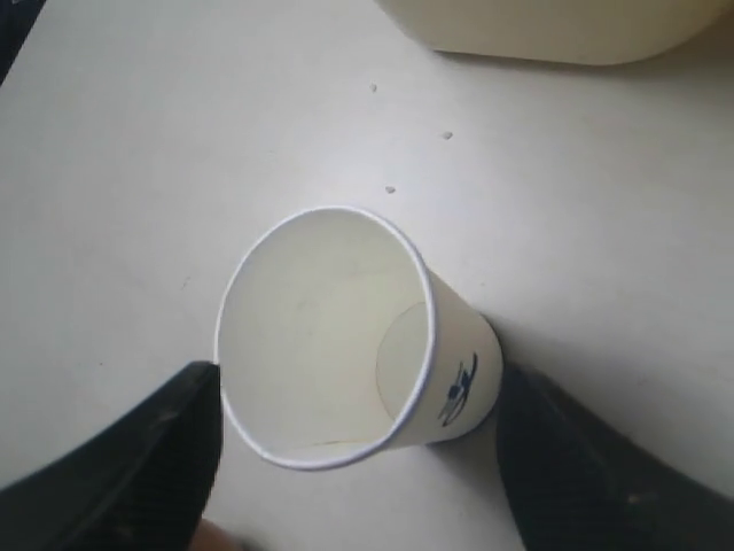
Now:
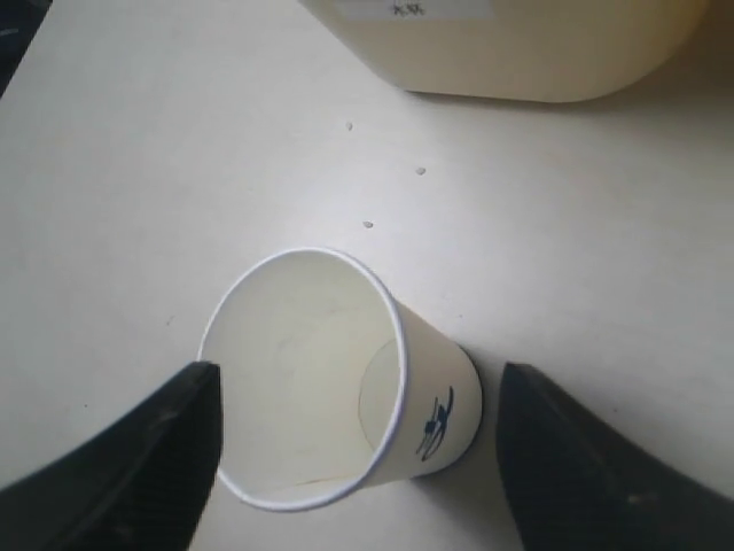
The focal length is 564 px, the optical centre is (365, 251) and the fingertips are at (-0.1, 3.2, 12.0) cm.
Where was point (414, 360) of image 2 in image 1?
[442, 327]
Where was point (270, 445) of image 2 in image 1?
[287, 405]
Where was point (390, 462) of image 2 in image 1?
[410, 429]
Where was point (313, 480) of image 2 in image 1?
[331, 441]
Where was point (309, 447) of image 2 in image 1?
[326, 409]
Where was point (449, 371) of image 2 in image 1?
[471, 339]
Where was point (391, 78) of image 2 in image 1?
[419, 37]
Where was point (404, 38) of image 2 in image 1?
out of view
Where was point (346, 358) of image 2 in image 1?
[367, 324]
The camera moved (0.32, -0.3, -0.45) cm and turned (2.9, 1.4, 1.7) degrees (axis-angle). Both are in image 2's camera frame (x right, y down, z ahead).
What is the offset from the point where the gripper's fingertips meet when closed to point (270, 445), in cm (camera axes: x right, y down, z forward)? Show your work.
Same point in image 1: (287, 405)
Lens distortion: small
With the camera's turn undone = (287, 405) rotated by (-2.9, -1.4, -1.7) degrees = (277, 439)
Shift in x = 277 − 270 = 7 px, too small to triangulate
Depth ≈ 18.0 cm
Right of the camera = (x − centre x) × depth ÷ focal length = (270 − 365) × 18.0 ÷ 564 = -3.0 cm
Down from the camera = (y − centre y) × depth ÷ focal length = (445 − 251) × 18.0 ÷ 564 = 6.2 cm
Offset = (right, down, depth) − fingertips = (-3.0, 6.2, 18.0) − (-0.1, 3.2, 12.0) = (-2.9, 3.0, 6.0) cm
Between the fingers? no
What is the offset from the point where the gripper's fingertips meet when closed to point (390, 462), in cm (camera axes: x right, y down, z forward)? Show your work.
Same point in image 1: (410, 429)
Lens distortion: small
With the camera's turn undone = (410, 429) rotated by (-2.9, -1.4, -1.7) degrees = (403, 459)
Shift in x = 403 − 390 = 13 px
Pixels from centre = 403 − 365 = 38 px
Depth = (focal length × move right − pixels from centre × move ahead) ÷ shift = (564 × 0.32 − 38 × (-0.45)) ÷ 13 = (180.48 − (-17.1)) ÷ 13 = 197.58 ÷ 13 = 15.2 cm
Right of the camera = (x − centre x) × depth ÷ focal length = (390 − 365) × 15.2 ÷ 564 = 0.7 cm
Down from the camera = (y − centre y) × depth ÷ focal length = (462 − 251) × 15.2 ÷ 564 = 5.7 cm
Offset = (right, down, depth) − fingertips = (0.7, 5.7, 15.2) − (-0.1, 3.2, 12.0) = (0.8, 2.5, 3.2) cm
Between the fingers? no
